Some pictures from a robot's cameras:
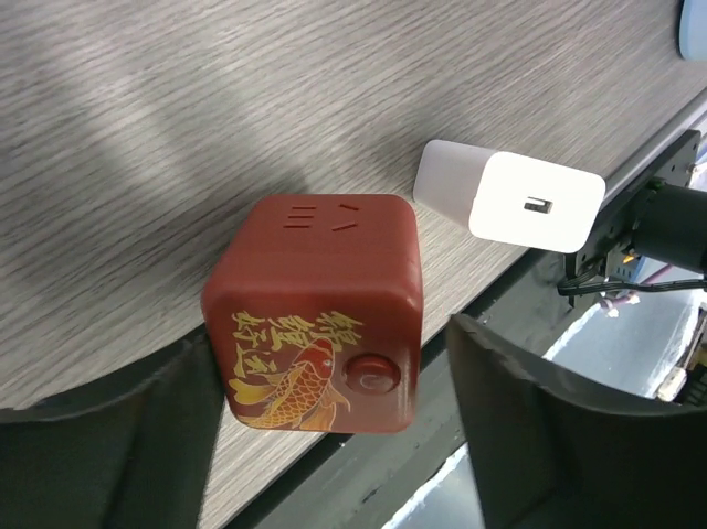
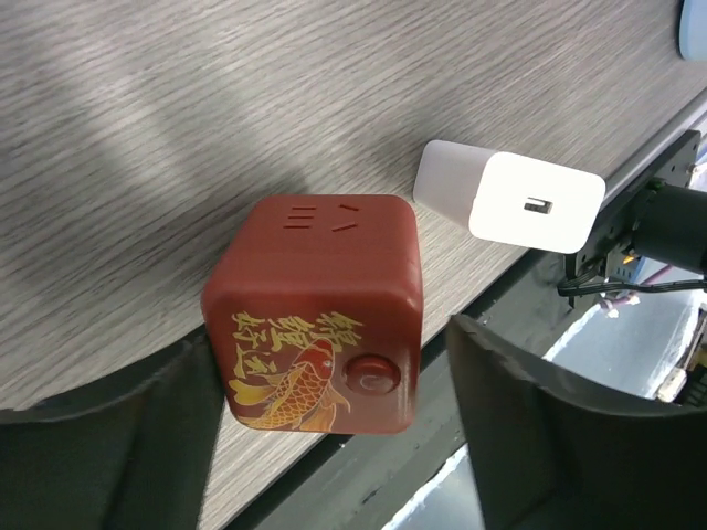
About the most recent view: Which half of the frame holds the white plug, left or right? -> Right
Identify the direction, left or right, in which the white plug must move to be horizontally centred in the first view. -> Left
